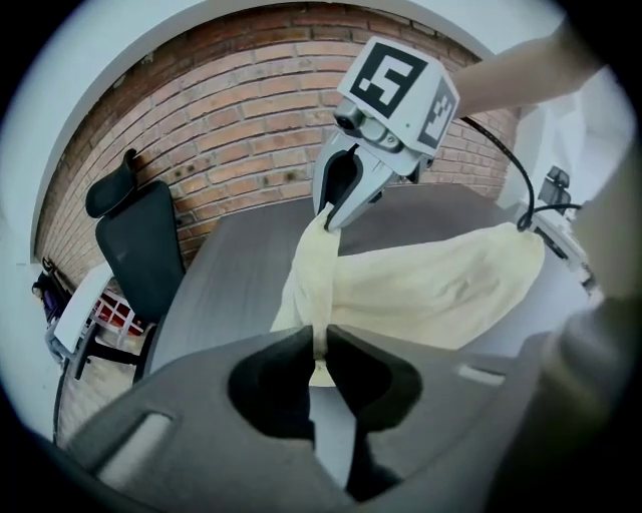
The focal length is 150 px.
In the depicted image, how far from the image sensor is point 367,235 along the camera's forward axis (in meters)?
0.347

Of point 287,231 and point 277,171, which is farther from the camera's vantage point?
point 277,171

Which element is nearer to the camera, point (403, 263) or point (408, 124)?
point (408, 124)

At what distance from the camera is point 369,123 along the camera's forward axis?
0.366ft

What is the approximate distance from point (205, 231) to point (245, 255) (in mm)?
392

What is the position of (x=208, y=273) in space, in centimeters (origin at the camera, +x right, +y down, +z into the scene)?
(-26.2, 4.8, 30.5)

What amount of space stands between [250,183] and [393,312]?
1.838ft

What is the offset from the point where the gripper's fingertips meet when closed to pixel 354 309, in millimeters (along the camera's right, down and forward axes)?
(43, 32, 107)

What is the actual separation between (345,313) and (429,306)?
0.443ft

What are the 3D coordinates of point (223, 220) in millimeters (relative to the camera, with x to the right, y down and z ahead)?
(-356, -116, 494)

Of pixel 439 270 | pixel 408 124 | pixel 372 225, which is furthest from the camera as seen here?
pixel 372 225

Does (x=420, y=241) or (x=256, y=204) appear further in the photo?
(x=256, y=204)

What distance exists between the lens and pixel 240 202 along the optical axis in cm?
51.5

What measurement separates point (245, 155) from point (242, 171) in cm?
5.6

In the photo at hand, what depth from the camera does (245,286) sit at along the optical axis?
271 mm

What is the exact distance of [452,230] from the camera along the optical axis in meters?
0.332

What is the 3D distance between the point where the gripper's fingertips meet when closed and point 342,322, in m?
0.106

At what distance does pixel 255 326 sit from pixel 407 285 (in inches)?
10.11

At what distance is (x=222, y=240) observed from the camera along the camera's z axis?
397 mm

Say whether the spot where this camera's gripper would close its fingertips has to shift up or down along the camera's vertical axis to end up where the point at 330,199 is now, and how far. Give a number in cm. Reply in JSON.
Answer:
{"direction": "up", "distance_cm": 12.2}

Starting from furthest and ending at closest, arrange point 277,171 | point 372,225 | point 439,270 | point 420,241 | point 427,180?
point 427,180
point 277,171
point 372,225
point 420,241
point 439,270

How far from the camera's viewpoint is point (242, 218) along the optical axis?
1.578 ft

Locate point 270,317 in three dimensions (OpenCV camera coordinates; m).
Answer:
(-0.079, 0.101, 0.221)

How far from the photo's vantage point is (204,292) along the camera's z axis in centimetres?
26.5

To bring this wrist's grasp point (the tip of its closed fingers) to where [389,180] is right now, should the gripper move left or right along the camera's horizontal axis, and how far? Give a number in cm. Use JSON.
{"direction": "right", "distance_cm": 5.8}

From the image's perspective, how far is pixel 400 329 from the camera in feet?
0.608

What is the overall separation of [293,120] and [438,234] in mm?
533
